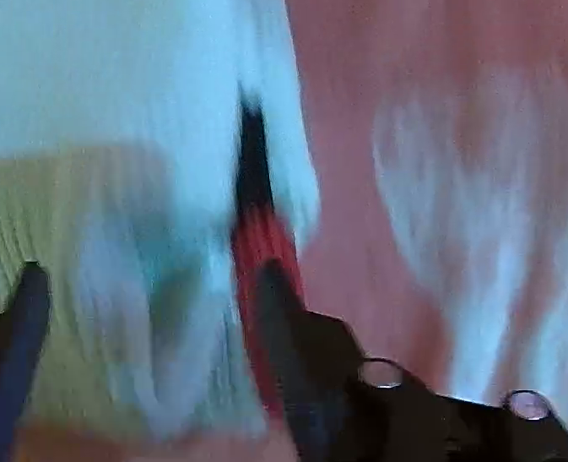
foreground pick, the point at x=466, y=6 vs the point at x=289, y=459: the point at x=289, y=459
foreground pick, the point at x=375, y=100 vs the point at x=66, y=53: the point at x=66, y=53
foreground pick, the point at x=67, y=64 vs the point at x=530, y=137: the point at x=67, y=64
the point at x=289, y=459 to the point at x=466, y=6 dist: 0.21 m
